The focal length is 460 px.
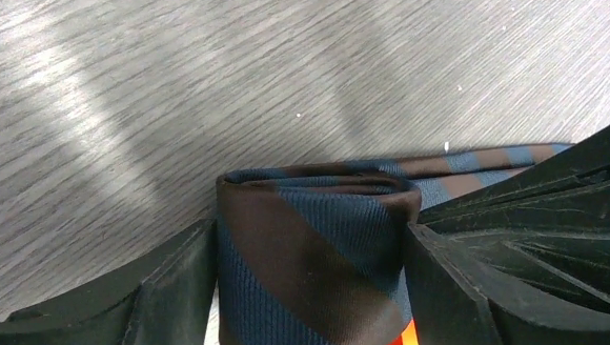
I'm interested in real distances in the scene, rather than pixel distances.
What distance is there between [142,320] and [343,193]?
0.218 ft

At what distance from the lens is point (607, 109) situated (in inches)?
13.80

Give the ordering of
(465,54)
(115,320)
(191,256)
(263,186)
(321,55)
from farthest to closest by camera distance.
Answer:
(465,54), (321,55), (263,186), (191,256), (115,320)

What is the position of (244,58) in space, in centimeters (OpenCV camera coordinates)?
(-1.9, -3.7, 14.7)

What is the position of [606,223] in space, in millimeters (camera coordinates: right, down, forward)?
(82, 14, 121)

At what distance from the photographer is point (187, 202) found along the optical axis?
147mm

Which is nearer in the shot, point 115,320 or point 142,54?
point 115,320

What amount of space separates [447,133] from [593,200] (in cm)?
10.3

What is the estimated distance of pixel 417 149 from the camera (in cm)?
21.3

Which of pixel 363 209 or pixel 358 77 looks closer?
pixel 363 209

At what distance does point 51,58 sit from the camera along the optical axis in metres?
0.114

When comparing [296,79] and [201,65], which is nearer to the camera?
[201,65]

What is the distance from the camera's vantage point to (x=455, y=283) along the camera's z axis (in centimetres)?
9.3

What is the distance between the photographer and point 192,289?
119 millimetres

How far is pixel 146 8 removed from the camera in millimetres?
125

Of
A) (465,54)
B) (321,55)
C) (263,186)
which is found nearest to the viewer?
(263,186)

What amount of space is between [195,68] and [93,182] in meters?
0.044

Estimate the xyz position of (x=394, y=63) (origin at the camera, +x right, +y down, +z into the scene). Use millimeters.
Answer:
(38, -46, 190)

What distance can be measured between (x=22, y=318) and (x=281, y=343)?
0.238 feet

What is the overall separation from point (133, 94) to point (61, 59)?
2.0 centimetres

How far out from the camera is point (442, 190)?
218 mm

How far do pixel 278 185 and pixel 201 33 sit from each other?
0.052m

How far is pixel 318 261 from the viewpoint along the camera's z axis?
12.6cm
